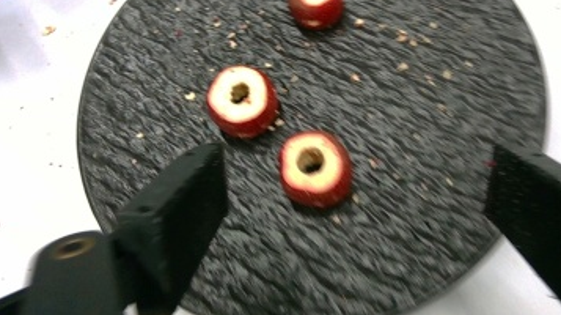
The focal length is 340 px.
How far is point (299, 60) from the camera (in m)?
0.173
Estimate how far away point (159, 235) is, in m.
0.062
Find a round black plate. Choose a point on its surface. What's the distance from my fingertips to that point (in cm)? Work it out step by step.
Where the fingertips would meet: at (353, 150), depth ≈ 11.2 cm
Round black plate: at (432, 100), depth ≈ 15.7 cm
Forward = object depth - fingertip depth = 15.7 - 11.2 = 4.5 cm
Right of the fingertips ≈ 4.0 cm
Down from the fingertips ≈ -2.0 cm
Distance = sqrt(forward^2 + right^2 + down^2) = sqrt(4.5^2 + 4.0^2 + (-2.0)^2) = 6.3 cm
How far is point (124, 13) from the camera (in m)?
0.177
